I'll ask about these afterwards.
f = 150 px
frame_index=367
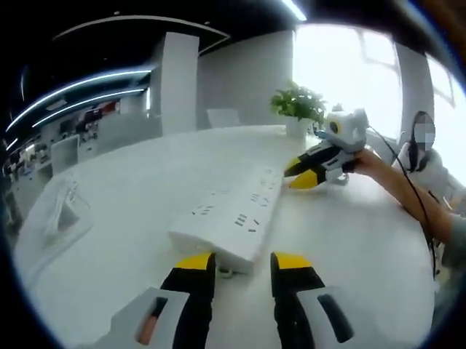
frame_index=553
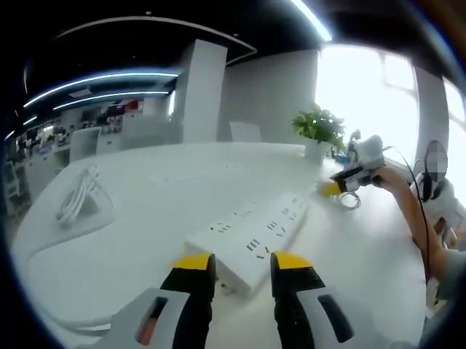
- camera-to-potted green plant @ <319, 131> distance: 32 inches
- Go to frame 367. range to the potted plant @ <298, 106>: 31 inches
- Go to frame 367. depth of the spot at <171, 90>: 80 inches
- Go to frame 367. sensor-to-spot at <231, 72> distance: 100 inches
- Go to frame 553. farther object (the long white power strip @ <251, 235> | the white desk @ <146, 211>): the white desk
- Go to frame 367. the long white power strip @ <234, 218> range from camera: 5 inches
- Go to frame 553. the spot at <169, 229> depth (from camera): 7 inches
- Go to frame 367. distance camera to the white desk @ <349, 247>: 6 inches
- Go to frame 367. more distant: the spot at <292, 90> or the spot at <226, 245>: the spot at <292, 90>
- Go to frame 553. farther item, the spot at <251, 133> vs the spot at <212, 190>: the spot at <251, 133>
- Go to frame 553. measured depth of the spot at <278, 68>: 90 inches
